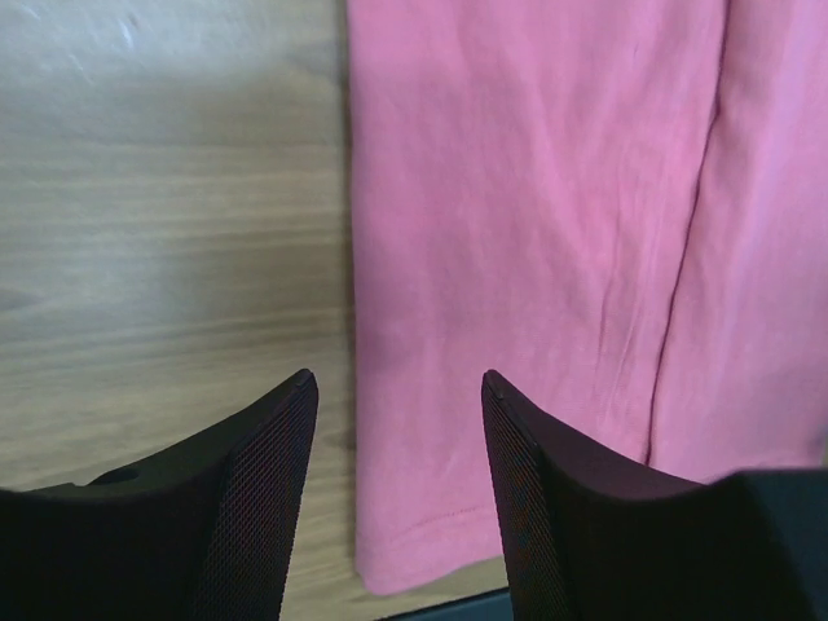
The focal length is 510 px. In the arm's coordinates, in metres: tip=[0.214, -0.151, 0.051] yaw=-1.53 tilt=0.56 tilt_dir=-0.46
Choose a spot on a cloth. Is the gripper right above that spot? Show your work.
Cloth: pixel (547, 181)
Where the gripper would land: (367, 327)
Gap right in the image ≈ 0.068 m
Gap up in the image ≈ 0.049 m
Image right, in the arm's axes = (cos(yaw), sin(yaw)) = (cos(-1.53), sin(-1.53)) = (0.041, -0.999)
Image up, in the arm's axes = (-sin(yaw), cos(yaw)) = (0.999, 0.041)
Move = gap right × image right + gap up × image up = 0.068 × (0.041, -0.999) + 0.049 × (0.999, 0.041) = (0.052, -0.066) m
Target = tip + move = (0.214, -0.151) + (0.052, -0.066) = (0.266, -0.217) m
Distance to move = √(0.052² + (-0.066)²) = 0.084 m
Lined up (within 0.02 m)? 0.084 ≥ 0.02, so no
